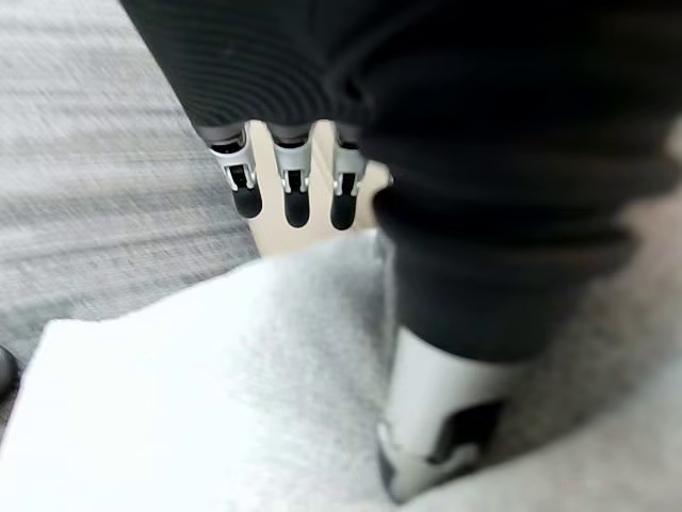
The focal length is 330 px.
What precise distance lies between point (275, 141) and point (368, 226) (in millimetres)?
108

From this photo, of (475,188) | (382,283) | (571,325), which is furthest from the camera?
(382,283)

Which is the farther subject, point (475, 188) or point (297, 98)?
point (297, 98)

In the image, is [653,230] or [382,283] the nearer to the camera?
[653,230]

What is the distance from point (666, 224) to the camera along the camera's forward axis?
0.207 ft

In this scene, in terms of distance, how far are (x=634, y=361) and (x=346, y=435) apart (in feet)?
0.27

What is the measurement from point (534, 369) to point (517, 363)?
15 millimetres

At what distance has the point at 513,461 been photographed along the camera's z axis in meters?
0.07

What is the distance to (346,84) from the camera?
0.207 ft

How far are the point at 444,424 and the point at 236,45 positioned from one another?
8.7 centimetres

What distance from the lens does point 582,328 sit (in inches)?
2.84

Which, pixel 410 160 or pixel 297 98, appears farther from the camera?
pixel 297 98

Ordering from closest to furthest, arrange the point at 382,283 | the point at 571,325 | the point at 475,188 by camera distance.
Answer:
the point at 475,188, the point at 571,325, the point at 382,283

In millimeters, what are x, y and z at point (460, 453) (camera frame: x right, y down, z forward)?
(25, 41, 76)

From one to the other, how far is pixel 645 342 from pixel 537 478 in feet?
0.11

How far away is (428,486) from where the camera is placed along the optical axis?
8.3 cm

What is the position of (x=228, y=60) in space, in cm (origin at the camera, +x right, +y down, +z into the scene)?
(-2.4, -4.3, 6.7)

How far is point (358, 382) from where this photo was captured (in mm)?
112

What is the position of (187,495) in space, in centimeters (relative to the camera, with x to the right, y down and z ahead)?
(-5.8, 7.8, 11.9)

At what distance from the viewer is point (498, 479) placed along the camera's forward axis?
7.3 centimetres

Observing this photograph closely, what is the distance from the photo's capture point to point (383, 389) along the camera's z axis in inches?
4.23

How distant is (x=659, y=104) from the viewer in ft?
0.14

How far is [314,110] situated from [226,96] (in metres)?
0.02
